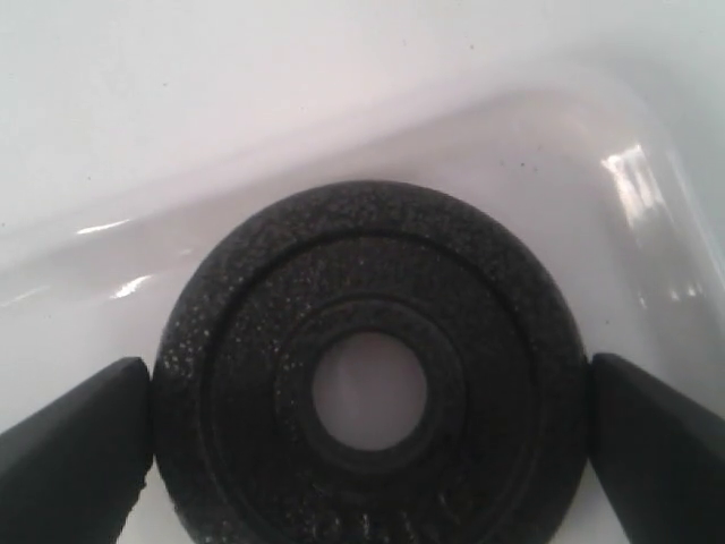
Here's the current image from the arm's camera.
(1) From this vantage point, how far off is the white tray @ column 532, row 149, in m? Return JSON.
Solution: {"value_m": 0.140}
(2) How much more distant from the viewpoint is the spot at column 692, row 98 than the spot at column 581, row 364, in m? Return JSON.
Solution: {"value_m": 0.026}
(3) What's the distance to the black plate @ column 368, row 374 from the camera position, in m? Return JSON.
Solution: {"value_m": 0.130}
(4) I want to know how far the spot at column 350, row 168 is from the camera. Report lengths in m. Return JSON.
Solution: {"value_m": 0.141}
